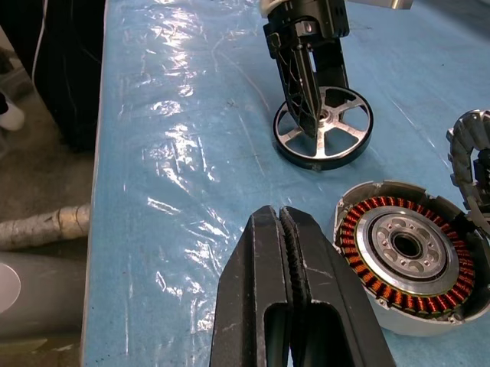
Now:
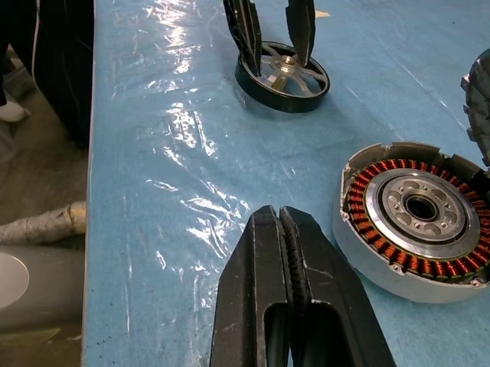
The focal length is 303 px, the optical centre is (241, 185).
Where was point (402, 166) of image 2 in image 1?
[391, 203]
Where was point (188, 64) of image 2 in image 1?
[193, 88]
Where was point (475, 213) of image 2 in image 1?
[454, 253]
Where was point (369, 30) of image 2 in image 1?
[365, 66]
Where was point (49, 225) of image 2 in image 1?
[36, 229]
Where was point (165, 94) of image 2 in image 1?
[170, 116]
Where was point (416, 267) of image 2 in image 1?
[399, 302]
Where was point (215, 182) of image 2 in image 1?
[215, 207]
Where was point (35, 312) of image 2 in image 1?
[24, 322]
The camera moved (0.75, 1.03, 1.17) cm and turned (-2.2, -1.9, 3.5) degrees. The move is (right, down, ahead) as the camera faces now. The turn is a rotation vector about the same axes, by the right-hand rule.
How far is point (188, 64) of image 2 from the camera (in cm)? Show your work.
In image 1: (193, 88)
Lens distortion: small
With the camera's turn undone = (193, 88) rotated by (2.2, 1.9, -3.5) degrees = (196, 78)
Parallax in y = 78 - 64 = 14 px
Pixels from centre = 78 - 185 = -107 px
Depth = (focal length * move down - pixels from centre * move ahead) / parallax = (303 * 1.03 - (-107) * 1.17) / 14 = (312.09 - (-125.19)) / 14 = 437.28 / 14 = 31.2 cm
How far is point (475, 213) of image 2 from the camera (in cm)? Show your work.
In image 1: (454, 253)
Lens distortion: small
With the camera's turn undone = (454, 253) rotated by (2.2, 1.9, -3.5) degrees = (471, 229)
Parallax in y = 229 - 213 = 16 px
Pixels from centre = 229 - 185 = 44 px
Depth = (focal length * move down - pixels from centre * move ahead) / parallax = (303 * 1.03 - 44 * 1.17) / 16 = (312.09 - 51.48) / 16 = 260.61 / 16 = 16.3 cm
